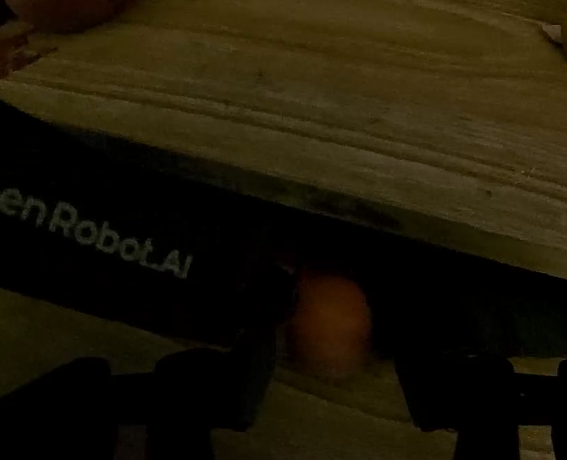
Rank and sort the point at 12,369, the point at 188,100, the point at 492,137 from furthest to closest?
the point at 12,369, the point at 188,100, the point at 492,137

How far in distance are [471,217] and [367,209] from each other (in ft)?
0.085

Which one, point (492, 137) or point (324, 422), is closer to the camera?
point (492, 137)

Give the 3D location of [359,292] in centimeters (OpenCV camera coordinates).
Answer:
(2.3, 1.9, 15.5)

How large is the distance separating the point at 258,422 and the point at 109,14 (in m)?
0.159

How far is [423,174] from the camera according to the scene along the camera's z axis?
0.420 feet

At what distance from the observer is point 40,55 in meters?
0.180

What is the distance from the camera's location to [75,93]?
0.534ft

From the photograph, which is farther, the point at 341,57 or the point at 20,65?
the point at 20,65

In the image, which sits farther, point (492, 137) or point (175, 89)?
point (175, 89)

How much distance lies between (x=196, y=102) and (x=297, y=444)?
0.359 ft

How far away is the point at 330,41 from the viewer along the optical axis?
0.534 ft

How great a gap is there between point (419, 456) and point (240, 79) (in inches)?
5.10

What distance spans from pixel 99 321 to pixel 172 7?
4.82 inches

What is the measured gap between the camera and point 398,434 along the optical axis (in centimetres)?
15.1

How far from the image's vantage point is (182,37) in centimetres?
17.3

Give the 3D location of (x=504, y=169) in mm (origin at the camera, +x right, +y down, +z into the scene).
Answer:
(57, -16, 126)

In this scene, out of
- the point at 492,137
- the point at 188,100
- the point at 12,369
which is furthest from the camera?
the point at 12,369

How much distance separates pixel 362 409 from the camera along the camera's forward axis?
0.514ft

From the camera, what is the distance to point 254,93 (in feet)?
0.497

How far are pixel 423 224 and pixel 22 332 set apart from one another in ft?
0.511

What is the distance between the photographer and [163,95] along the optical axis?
0.512 ft

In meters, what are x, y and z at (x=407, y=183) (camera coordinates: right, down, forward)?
(0.031, -0.012, 0.127)
